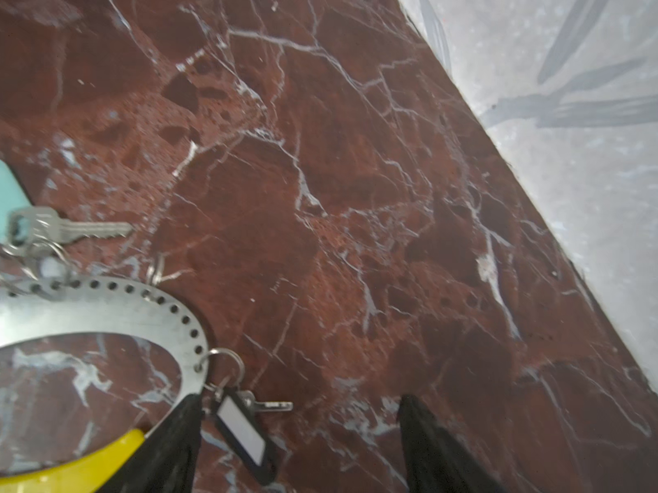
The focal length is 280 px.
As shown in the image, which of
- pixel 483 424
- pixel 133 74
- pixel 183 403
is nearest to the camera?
pixel 183 403

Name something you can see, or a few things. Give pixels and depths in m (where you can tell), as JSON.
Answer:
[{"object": "black tag", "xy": [242, 430], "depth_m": 0.129}, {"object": "keys", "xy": [40, 226], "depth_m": 0.125}, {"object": "yellow sleeve", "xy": [59, 478]}, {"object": "keyring", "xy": [61, 307]}]

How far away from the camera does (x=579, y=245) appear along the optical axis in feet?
1.06

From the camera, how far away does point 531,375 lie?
9.14 inches

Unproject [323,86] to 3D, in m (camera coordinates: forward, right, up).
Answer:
(0.238, -0.006, 0.128)

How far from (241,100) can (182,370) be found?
0.570ft

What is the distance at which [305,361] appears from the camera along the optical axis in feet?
0.54

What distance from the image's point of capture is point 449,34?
338mm

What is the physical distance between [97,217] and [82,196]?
0.045 feet

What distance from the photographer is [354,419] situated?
165mm

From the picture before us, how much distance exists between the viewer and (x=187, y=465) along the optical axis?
7.8 cm

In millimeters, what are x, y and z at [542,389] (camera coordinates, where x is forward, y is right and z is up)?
(232, 161, -102)

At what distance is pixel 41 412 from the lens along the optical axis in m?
0.11

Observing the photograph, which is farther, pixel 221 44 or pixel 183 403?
pixel 221 44

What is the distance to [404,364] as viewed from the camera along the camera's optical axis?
19.0 cm

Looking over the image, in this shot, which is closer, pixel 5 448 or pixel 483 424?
pixel 5 448

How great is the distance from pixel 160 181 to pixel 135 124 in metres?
0.04

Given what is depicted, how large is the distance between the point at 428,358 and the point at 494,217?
146 mm
